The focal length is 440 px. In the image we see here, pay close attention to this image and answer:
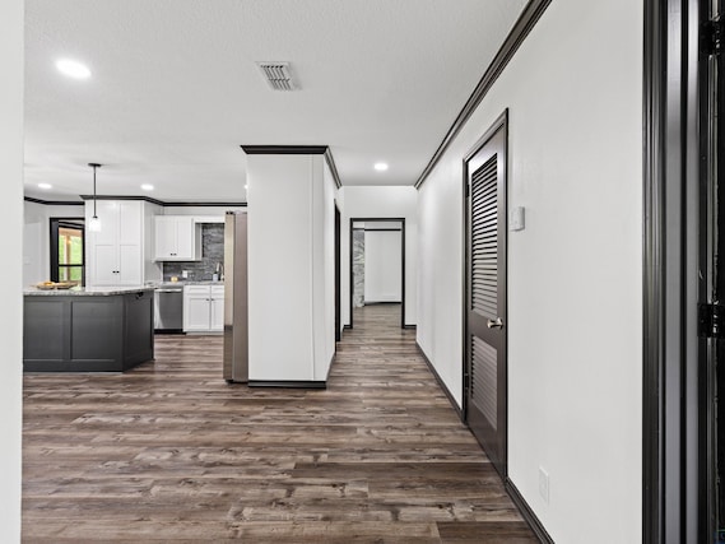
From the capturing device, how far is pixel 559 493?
1.73 metres

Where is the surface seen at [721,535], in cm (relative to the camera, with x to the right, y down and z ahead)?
(92, 68, 113)

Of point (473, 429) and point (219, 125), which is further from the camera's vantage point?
point (219, 125)

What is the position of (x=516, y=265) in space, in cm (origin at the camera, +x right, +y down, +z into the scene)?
(79, -3, 225)

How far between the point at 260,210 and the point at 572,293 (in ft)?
10.7

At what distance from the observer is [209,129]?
3897 mm

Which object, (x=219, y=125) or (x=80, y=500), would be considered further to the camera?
(x=219, y=125)

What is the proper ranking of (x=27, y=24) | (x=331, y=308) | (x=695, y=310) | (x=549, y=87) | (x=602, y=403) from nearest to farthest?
(x=695, y=310), (x=602, y=403), (x=549, y=87), (x=27, y=24), (x=331, y=308)

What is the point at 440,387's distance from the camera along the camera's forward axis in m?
4.31

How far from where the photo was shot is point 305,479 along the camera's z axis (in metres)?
2.51

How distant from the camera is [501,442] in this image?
8.01 ft

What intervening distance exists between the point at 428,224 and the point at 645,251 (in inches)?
159

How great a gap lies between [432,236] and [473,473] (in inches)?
111

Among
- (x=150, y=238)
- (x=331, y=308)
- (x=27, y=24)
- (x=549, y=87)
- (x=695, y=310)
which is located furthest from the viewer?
(x=150, y=238)

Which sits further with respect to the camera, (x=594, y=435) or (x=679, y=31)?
(x=594, y=435)

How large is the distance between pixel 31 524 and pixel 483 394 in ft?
8.25

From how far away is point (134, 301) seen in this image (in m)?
5.30

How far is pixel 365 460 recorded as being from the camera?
108 inches

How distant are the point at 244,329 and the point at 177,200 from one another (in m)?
4.75

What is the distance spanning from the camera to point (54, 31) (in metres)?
2.30

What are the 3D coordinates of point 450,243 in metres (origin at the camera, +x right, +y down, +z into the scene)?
(0.79, -0.25, 3.95)

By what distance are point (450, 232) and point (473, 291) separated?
36.9 inches

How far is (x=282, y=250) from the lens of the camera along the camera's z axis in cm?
430
